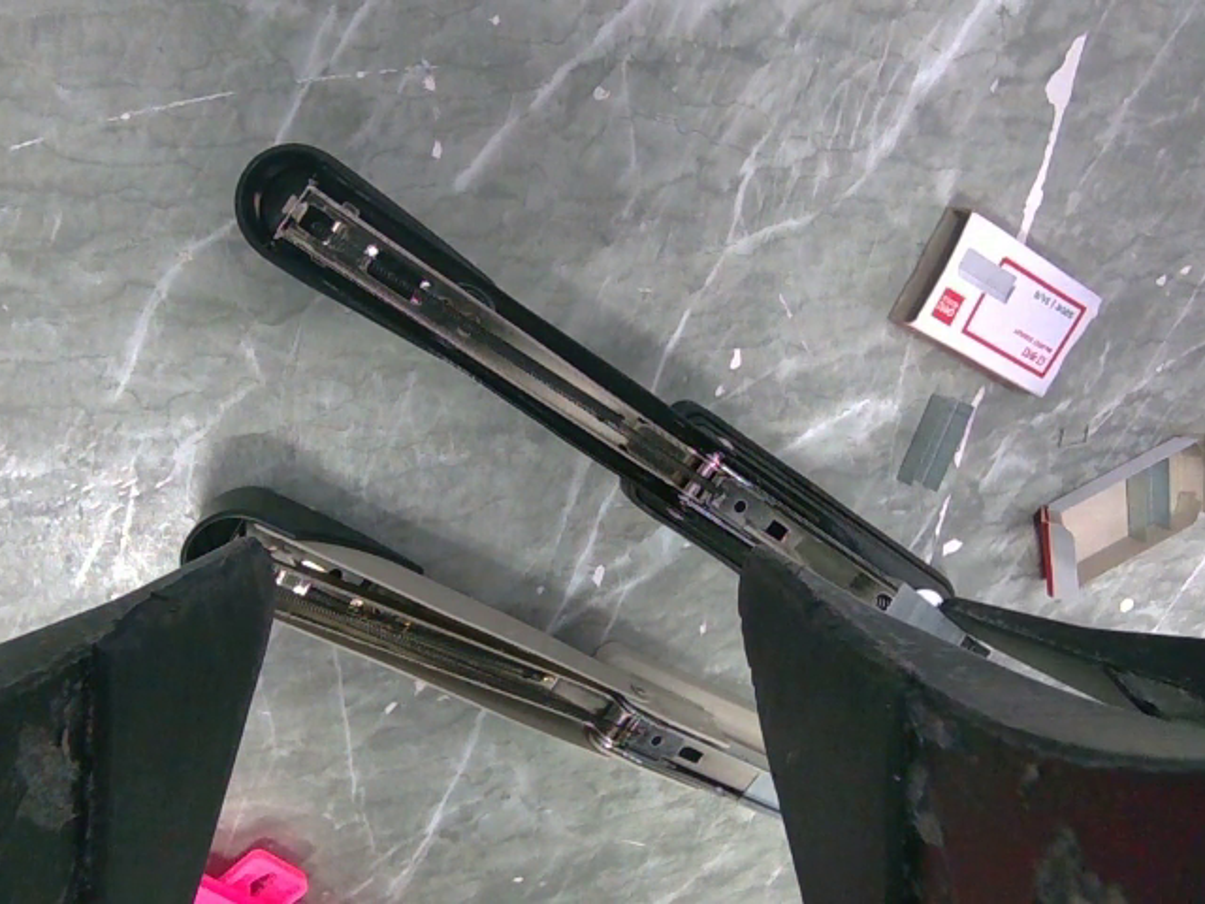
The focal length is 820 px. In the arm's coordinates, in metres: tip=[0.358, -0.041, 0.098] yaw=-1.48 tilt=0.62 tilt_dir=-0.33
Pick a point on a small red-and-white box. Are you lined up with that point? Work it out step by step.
Small red-and-white box: pixel (989, 300)
Spot straight below the gripper: (424, 416)
Error right in the picture ~ 0.183 m
Error up in the picture ~ 0.031 m
Picture right, in the arm's axes = (cos(yaw), sin(yaw)) = (cos(-1.48), sin(-1.48)) = (0.091, -0.996)
Picture up, in the arm's axes = (-sin(yaw), cos(yaw)) = (0.996, 0.091)
Move = error right * picture right + error up * picture up = 0.183 * (0.091, -0.996) + 0.031 * (0.996, 0.091) = (0.048, -0.179) m
New position = tip + move = (0.358, -0.041) + (0.048, -0.179) = (0.406, -0.220) m
Length of the move = sqrt(0.048**2 + (-0.179)**2) = 0.185 m
Lined up (within 0.02 m)? 0.185 >= 0.02, so no
